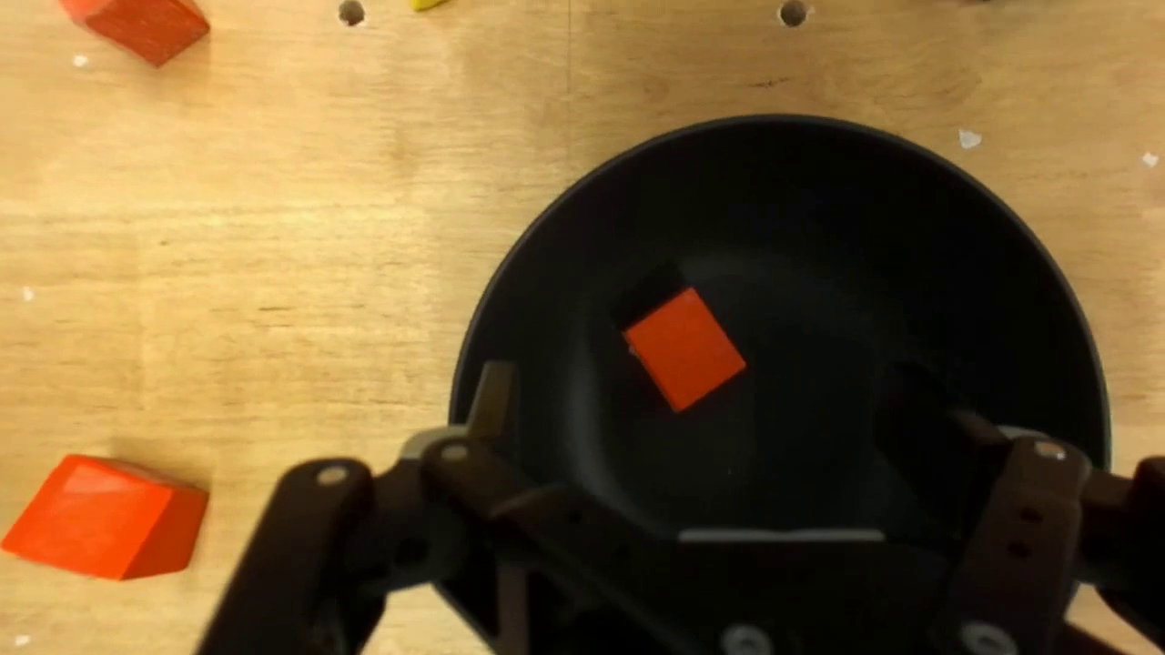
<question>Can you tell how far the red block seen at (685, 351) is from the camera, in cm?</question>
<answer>About 22.0 cm.</answer>
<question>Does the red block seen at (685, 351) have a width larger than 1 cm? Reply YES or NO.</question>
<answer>YES.</answer>
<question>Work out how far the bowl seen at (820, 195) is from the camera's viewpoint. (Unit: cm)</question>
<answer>About 20.0 cm.</answer>
